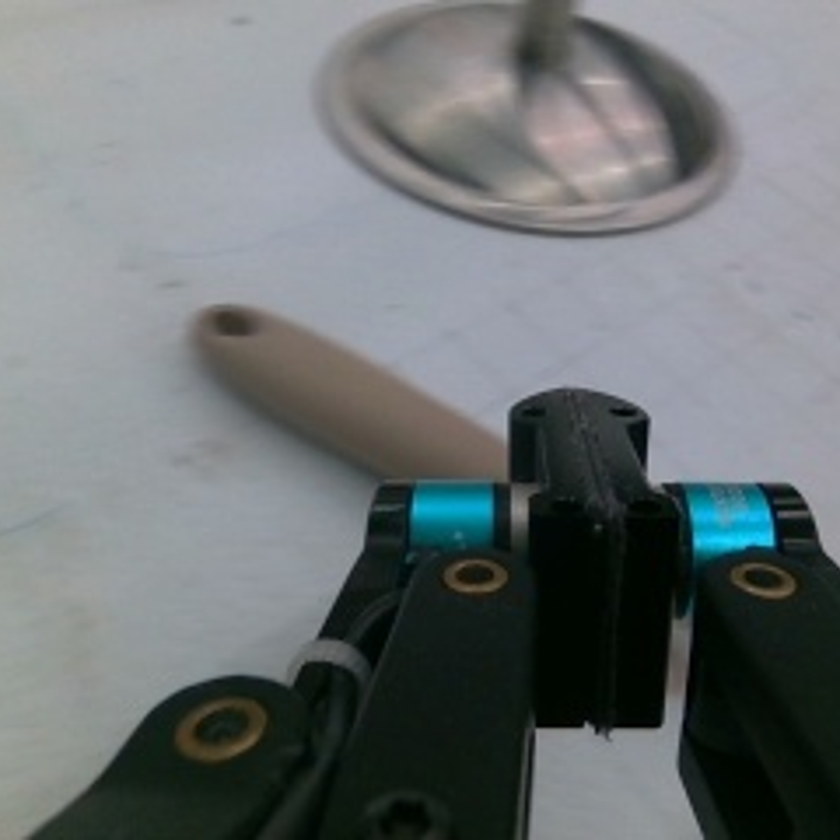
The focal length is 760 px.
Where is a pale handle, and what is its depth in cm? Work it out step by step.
Location: (302, 376)
Opposite edges: (325, 442), (370, 362)
Apparent span = sqrt((370 - 325)^2 + (442 - 362)^2) = 92 px
Real span: about 2.1 cm
Distance = focal length * real span / apparent span = 760 * 2.1 / 92 = 17.3 cm
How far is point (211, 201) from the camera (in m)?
0.217
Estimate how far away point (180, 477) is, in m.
0.162
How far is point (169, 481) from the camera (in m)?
0.161
